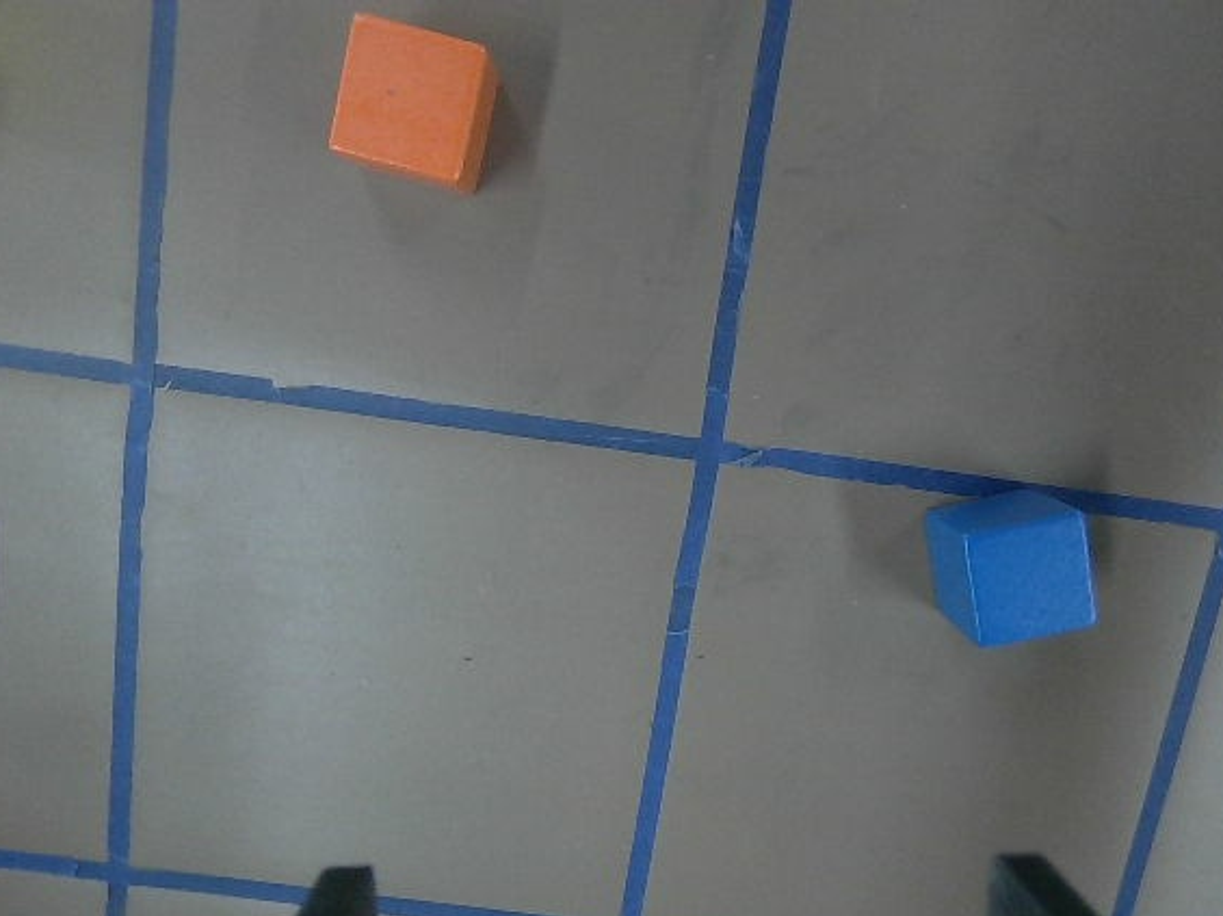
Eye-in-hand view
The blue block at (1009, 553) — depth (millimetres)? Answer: I'd say 399 millimetres.
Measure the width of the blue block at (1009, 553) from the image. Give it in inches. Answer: Close to 2.5 inches.
